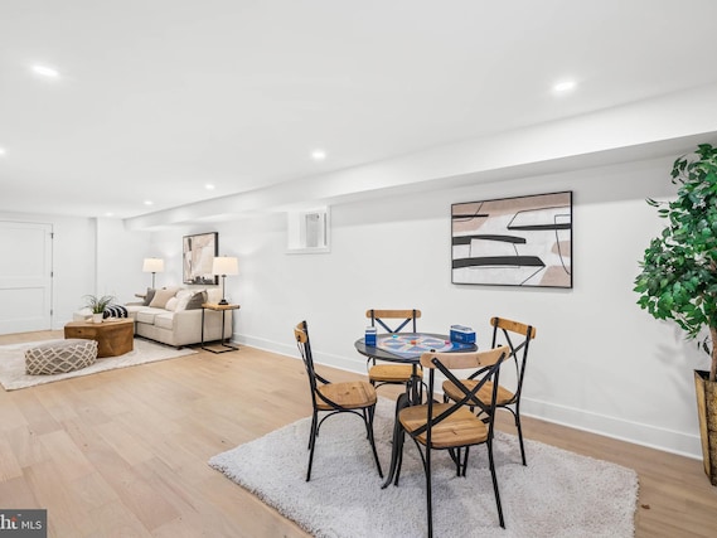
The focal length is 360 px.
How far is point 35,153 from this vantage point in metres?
3.51

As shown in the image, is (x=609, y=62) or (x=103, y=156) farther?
(x=103, y=156)

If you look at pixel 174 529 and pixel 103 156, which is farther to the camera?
pixel 103 156

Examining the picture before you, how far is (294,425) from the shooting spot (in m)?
2.97

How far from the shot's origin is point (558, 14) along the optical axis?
62.2 inches

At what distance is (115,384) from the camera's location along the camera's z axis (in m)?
4.00

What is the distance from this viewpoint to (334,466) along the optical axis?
2361 mm

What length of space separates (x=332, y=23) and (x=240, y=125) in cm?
144

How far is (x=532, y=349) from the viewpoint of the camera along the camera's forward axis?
3.20 metres

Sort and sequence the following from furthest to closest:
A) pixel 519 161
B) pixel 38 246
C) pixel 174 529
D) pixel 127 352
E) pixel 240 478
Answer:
pixel 38 246 > pixel 127 352 > pixel 519 161 > pixel 240 478 > pixel 174 529

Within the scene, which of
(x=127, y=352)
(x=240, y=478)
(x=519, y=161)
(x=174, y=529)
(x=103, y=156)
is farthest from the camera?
(x=127, y=352)

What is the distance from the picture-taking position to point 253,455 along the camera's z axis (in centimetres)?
250

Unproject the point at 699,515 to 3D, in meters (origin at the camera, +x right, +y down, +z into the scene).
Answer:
(1.81, 1.31, 1.91)

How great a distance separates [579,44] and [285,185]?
11.4ft

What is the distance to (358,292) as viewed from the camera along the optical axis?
448 cm

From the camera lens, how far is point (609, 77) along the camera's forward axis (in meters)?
2.07

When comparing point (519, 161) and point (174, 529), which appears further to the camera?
point (519, 161)

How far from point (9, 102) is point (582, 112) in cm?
390

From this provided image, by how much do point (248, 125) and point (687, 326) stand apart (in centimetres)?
338

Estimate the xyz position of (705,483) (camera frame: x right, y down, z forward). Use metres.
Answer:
(2.11, 1.31, 2.19)

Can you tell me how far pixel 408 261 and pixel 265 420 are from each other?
84.0 inches

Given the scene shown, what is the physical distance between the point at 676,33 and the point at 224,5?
206 cm

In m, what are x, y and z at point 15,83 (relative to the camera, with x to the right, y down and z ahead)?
(-2.06, -1.11, 2.21)
